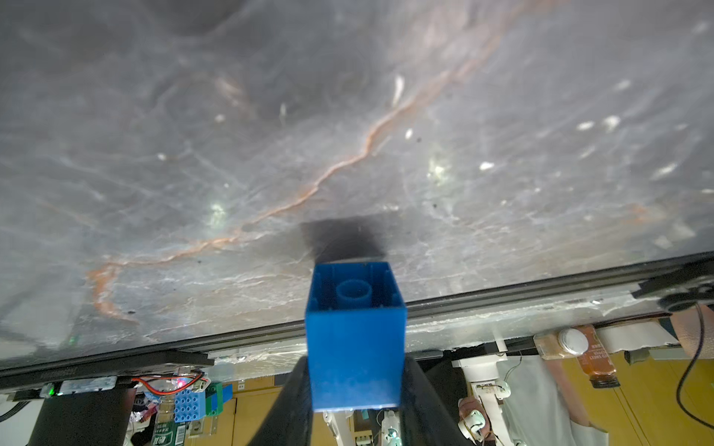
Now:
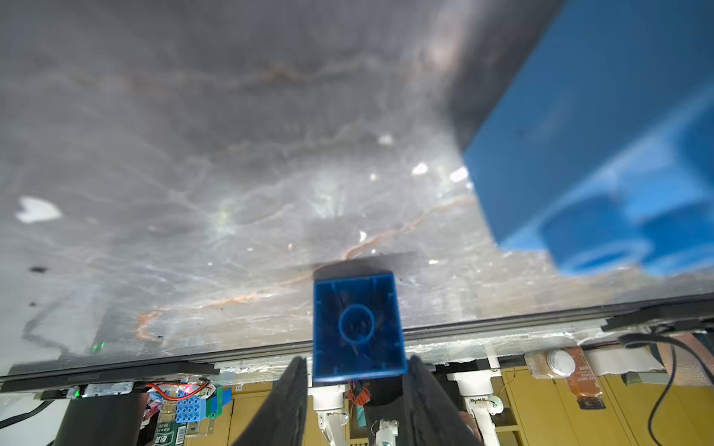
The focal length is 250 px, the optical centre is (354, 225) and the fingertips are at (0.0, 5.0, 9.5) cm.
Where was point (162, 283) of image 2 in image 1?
[100, 204]
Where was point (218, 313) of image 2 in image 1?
[196, 271]
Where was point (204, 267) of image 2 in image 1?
[157, 169]
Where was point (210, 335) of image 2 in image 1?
[194, 310]
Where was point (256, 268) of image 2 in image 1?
[235, 170]
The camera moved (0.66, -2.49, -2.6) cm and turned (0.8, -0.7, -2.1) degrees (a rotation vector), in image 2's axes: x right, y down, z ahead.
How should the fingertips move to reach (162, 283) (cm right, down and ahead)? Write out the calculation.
Match in image 1: (100, 204)
Lens distortion: small
Without the rotation = (100, 204) rotated by (-0.8, 0.7, 2.1) degrees = (107, 199)
Shift in y = 199 - 283 = -84 px
Pixels from centre = 199 - 225 = -26 px
Depth = (focal length * move down - pixels from centre * move ahead) / shift = (250 * (-2.49) - (-26) * (-2.6)) / (-84) = (-622.5 - 67.6) / (-84) = -690.1 / (-84) = 8.2 cm
Right of the camera = (x - centre x) * depth / focal length = (162 - 354) * 8.2 / 250 = -6.3 cm
Down from the camera = (y - centre y) * depth / focal length = (283 - 225) * 8.2 / 250 = 1.9 cm
Offset = (right, down, depth) - fingertips = (-6.3, 1.9, 8.2) - (0.0, 5.0, 9.5) = (-6.3, -3.1, -1.3) cm
Between the fingers? no
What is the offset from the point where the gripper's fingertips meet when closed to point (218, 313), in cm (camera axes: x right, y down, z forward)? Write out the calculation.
Match in image 1: (196, 271)
Lens distortion: small
Without the rotation = (196, 271) rotated by (-0.8, 0.7, 2.1) degrees = (198, 269)
Shift in y = 269 - 313 = -44 px
Pixels from centre = 269 - 225 = 44 px
Depth = (focal length * move down - pixels from centre * move ahead) / shift = (250 * (-2.49) - 44 * (-2.6)) / (-44) = (-622.5 - (-114.4)) / (-44) = -508.1 / (-44) = 11.5 cm
Right of the camera ≈ -6.3 cm
Down from the camera ≈ 3.8 cm
Offset = (right, down, depth) - fingertips = (-6.3, 3.8, 11.5) - (0.0, 5.0, 9.5) = (-6.3, -1.2, 2.0) cm
Between the fingers? no
